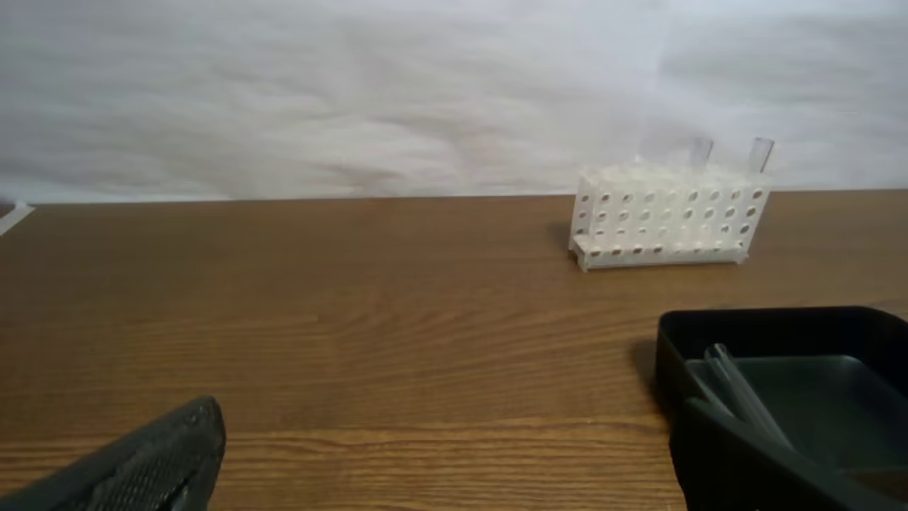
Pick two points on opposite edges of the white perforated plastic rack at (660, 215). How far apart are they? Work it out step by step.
Physical span ≈ 18.2 cm
Edge pixels: (574, 209), (767, 199)
Span in the image = √((767 - 574)² + (209 - 199)²) = 193 px
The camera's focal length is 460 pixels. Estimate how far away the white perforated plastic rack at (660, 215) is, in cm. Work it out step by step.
Depth = focal length × physical span / span in the image = 460 × 18.2 / 193 = 43.4 cm
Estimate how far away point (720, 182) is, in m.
0.44
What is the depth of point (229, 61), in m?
0.54
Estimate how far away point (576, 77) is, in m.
0.56
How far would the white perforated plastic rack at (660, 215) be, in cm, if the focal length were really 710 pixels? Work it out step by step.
Depth = focal length × physical span / span in the image = 710 × 18.2 / 193 = 67.0 cm
